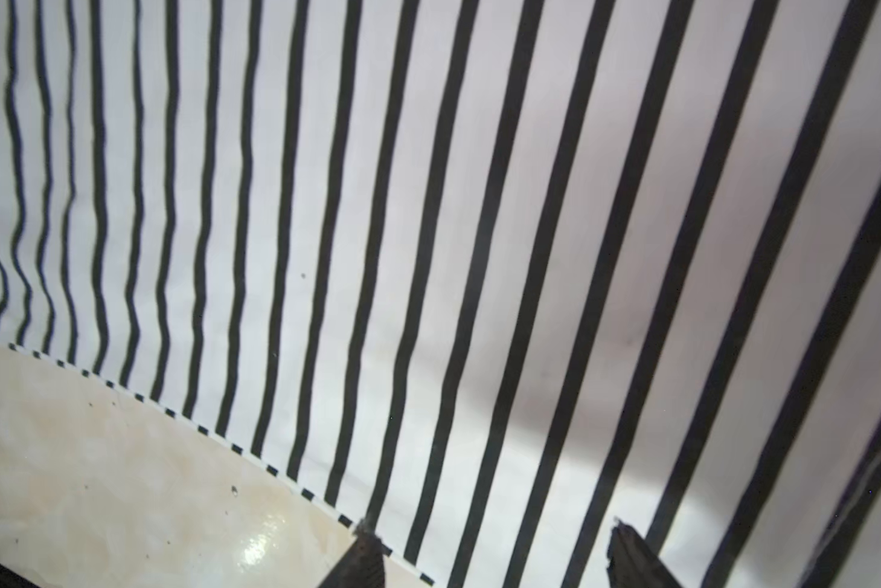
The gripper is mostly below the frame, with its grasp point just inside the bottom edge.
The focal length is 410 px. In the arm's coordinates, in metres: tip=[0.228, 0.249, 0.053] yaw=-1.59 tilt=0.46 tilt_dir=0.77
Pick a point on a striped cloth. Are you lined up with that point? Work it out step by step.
Striped cloth: pixel (566, 254)
Going straight down, the gripper lands at: (533, 464)
Gap right in the image ≈ 0.010 m
Gap up in the image ≈ 0.064 m
Image right, in the arm's axes = (cos(yaw), sin(yaw)) = (cos(-1.59), sin(-1.59)) = (-0.019, -1.000)
Image up, in the arm's axes = (-sin(yaw), cos(yaw)) = (1.000, -0.019)
Move = gap right × image right + gap up × image up = 0.010 × (-0.019, -1.000) + 0.064 × (1.000, -0.019) = (0.064, -0.011) m
New position = tip + move = (0.228, 0.249) + (0.064, -0.011) = (0.292, 0.238) m
Distance to move = √(0.064² + (-0.011)²) = 0.065 m
Lined up (within 0.02 m)? 0.065 ≥ 0.02, so no
